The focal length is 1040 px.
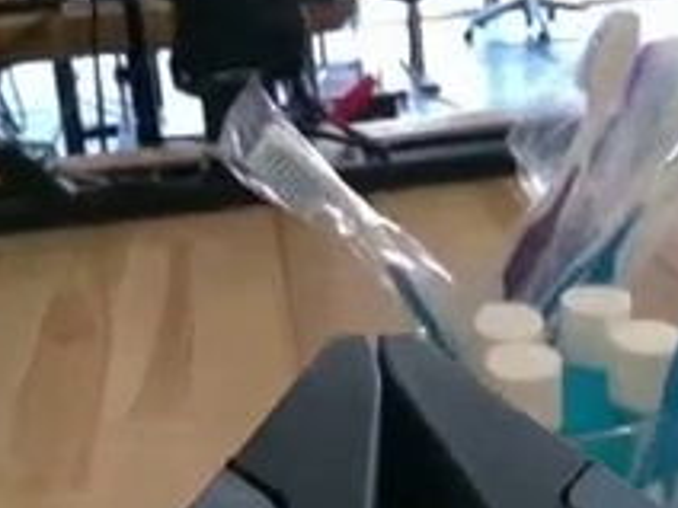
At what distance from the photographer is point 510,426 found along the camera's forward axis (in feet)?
0.27

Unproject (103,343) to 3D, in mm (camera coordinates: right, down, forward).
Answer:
(-128, 48, 560)

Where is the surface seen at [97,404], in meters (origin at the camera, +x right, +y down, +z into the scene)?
(-0.117, 0.072, 0.503)

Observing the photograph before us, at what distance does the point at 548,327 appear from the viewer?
0.35 metres

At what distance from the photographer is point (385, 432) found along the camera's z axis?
3.53 inches

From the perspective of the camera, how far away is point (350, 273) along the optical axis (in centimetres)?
62.0

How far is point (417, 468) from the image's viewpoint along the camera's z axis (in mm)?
87

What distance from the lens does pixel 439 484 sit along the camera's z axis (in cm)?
8.1

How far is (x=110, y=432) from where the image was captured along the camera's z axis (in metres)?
0.48

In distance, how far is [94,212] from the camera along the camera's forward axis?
2.387 feet

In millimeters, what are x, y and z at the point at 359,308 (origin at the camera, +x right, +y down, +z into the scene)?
(11, 29, 578)

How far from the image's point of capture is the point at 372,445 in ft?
0.26

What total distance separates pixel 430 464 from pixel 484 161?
68.4 centimetres
